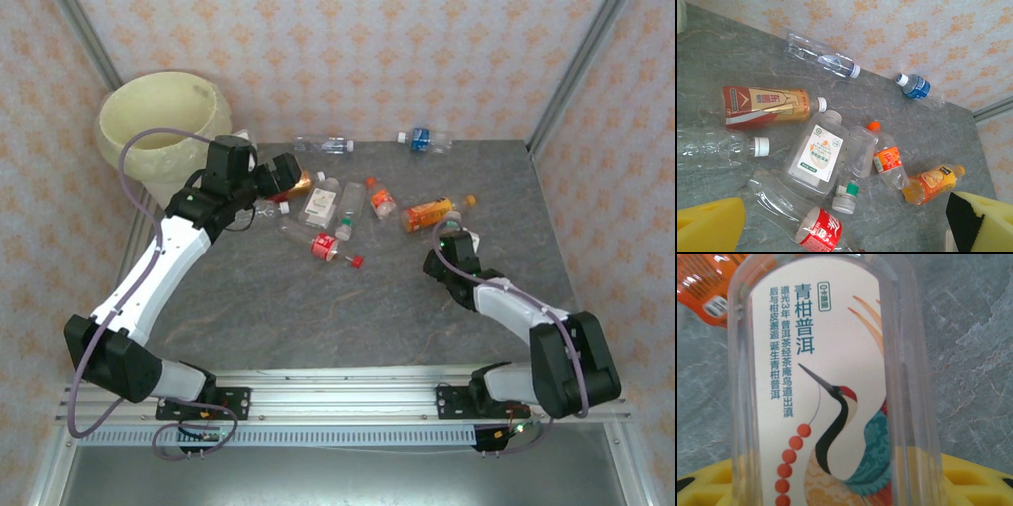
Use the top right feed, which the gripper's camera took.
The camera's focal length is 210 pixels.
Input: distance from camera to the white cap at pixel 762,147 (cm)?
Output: 31.8 centimetres
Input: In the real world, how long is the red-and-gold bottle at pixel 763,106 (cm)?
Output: 17.7 centimetres
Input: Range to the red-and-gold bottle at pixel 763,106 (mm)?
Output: 325 millimetres
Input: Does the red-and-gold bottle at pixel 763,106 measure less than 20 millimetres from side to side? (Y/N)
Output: N
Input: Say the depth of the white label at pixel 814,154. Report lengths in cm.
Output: 35.2 centimetres
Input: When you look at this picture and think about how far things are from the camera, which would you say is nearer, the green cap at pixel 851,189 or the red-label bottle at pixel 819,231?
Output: the red-label bottle
